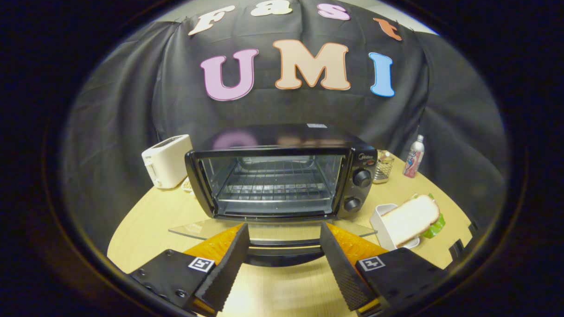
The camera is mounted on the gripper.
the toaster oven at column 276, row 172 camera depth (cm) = 42.5
